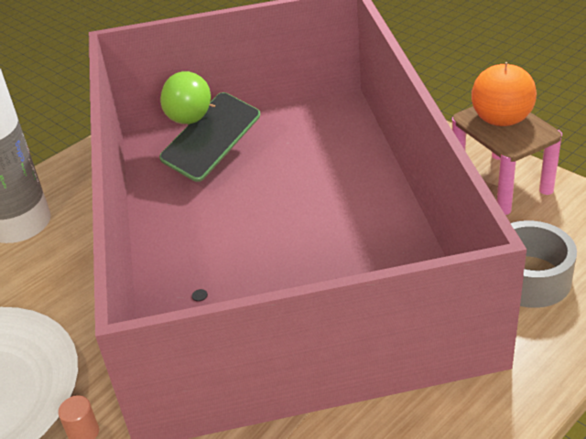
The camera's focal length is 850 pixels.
From the viewpoint of this photo, the phone at pixel (210, 137) is 1.190 meters away.
Seen from the camera, the spot at pixel (381, 28) lies at a depth of 1.144 meters.
Measured from the camera, the spot at pixel (47, 202) sits behind the cylinder at pixel (78, 418) by 0.349 meters.
The spot at pixel (28, 129) and the spot at pixel (275, 144) differ in depth, and the closer of them is the spot at pixel (275, 144).
distance from the cylinder at pixel (78, 418) to the spot at pixel (381, 28) is roughly 0.635 meters
Comparing how far the spot at pixel (13, 401) and the spot at pixel (248, 190) are from the camera, the farther is the spot at pixel (248, 190).
In this image, the depth of the spot at pixel (322, 275) is roughly 1.029 meters.
